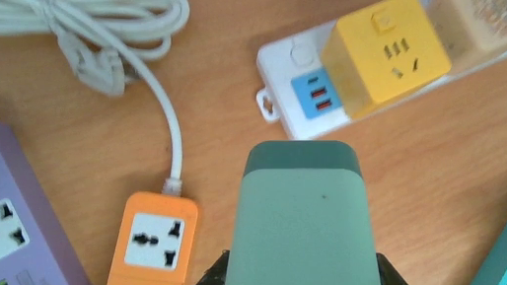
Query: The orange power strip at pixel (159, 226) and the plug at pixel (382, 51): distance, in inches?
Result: ~7.3 in
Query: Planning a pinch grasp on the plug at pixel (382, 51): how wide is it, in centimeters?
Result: I'd say 7.6 cm.
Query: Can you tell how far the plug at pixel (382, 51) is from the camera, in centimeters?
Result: 23.9 cm or so.
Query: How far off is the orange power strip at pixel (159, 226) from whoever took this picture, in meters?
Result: I'd estimate 0.260 m.
